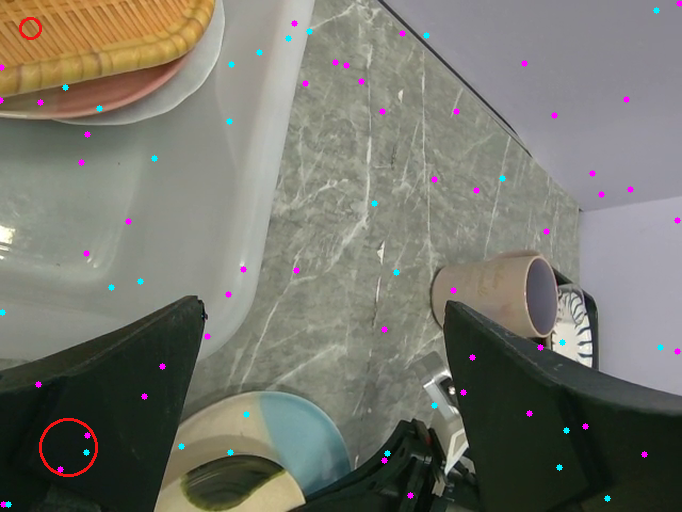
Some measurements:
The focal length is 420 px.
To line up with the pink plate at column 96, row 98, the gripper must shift left.
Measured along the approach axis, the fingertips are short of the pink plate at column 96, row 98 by 4.4 in.
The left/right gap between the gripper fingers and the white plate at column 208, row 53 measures 3.1 in left.
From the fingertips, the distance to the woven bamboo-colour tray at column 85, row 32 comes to 7.0 in.
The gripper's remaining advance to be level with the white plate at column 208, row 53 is 7.2 in.
